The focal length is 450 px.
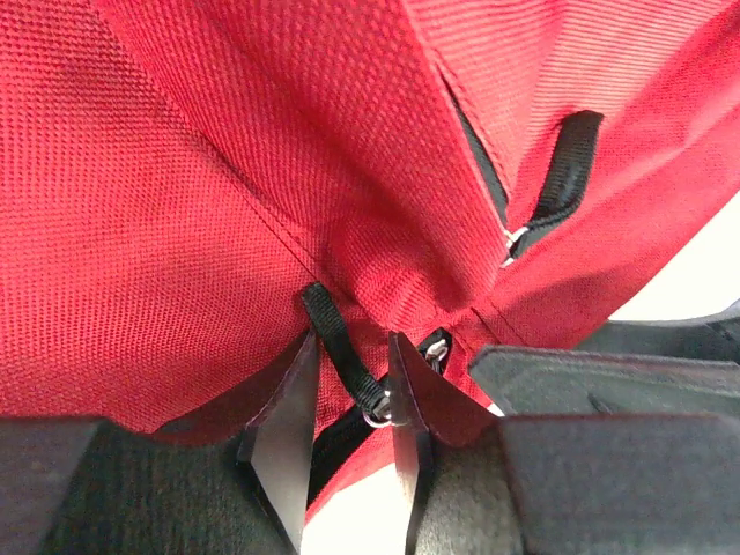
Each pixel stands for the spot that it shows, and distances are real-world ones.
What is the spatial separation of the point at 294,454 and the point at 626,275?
0.14m

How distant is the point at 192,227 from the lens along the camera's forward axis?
0.345 ft

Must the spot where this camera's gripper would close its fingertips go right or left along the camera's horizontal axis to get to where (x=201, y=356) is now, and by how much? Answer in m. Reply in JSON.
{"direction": "left", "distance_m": 0.041}

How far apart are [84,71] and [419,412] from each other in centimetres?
8.6

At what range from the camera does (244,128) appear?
0.09 metres

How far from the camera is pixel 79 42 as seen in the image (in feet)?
0.26

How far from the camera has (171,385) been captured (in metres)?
0.12

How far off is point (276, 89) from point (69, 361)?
81 millimetres

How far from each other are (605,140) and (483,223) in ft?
0.27

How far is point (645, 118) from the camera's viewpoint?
14.4 centimetres

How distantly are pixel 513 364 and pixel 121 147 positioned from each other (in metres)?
0.12

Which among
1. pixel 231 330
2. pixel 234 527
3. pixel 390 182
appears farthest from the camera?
pixel 231 330

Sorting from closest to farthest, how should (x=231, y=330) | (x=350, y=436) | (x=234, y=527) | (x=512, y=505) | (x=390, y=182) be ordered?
(x=512, y=505) < (x=234, y=527) < (x=390, y=182) < (x=231, y=330) < (x=350, y=436)

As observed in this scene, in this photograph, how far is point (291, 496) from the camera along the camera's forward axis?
9.4 cm

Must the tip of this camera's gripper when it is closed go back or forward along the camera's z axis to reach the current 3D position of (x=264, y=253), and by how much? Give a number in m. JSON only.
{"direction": "back", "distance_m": 0.031}

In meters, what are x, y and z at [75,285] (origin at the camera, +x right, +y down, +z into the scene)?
(-0.066, 0.000, 0.099)

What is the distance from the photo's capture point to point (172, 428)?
7.4 cm

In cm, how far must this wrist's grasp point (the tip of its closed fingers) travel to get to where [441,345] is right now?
4.0

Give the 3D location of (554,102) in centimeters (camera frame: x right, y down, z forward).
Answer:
(4.4, -4.4, 11.0)

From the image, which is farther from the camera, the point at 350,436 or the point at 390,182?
the point at 350,436

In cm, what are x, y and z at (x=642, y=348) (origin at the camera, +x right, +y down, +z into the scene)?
(10.8, 2.6, 18.1)

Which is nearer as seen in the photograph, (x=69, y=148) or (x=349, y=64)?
(x=349, y=64)

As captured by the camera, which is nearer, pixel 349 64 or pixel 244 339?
pixel 349 64

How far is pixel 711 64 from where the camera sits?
0.461 ft

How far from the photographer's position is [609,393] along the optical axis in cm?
12.7

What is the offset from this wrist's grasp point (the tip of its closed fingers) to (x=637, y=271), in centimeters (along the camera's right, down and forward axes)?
(10.5, -2.3, 1.9)

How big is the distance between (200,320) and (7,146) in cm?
5.6
